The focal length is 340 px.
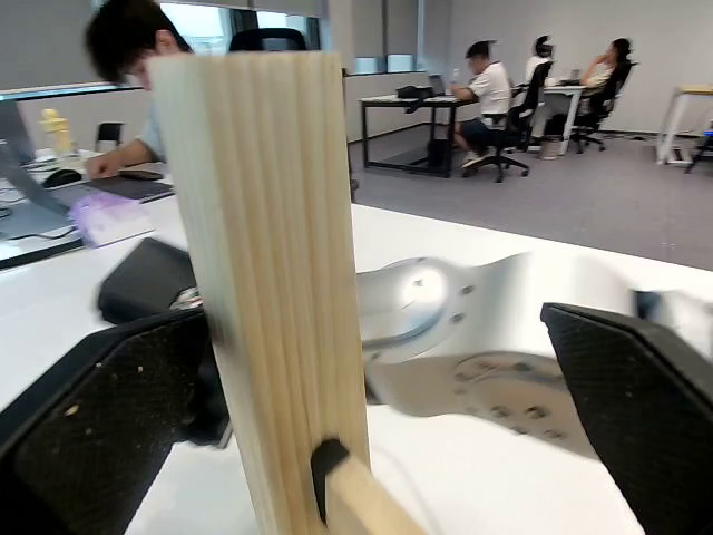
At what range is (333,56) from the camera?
2.92 inches

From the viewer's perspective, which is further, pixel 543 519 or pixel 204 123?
pixel 543 519

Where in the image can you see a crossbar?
(362, 507)

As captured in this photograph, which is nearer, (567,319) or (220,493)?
(567,319)

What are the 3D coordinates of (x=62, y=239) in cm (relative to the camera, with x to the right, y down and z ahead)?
(-56.1, -9.5, 62.1)

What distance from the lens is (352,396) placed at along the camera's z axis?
9.9 centimetres

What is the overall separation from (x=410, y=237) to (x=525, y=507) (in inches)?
17.07

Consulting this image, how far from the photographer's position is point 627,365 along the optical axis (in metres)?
0.07

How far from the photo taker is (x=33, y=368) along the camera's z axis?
34.1 centimetres

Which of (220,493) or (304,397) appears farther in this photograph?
(220,493)

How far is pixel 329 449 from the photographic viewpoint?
100mm

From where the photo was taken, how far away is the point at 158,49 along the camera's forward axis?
0.92 metres

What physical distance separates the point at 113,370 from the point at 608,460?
10.3cm

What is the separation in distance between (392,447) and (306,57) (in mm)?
254

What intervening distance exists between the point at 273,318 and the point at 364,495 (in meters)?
0.05

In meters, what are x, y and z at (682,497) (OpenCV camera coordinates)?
(0.052, 0.034, 0.054)

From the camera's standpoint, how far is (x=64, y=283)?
1.600 ft

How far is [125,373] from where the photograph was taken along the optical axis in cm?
6.5
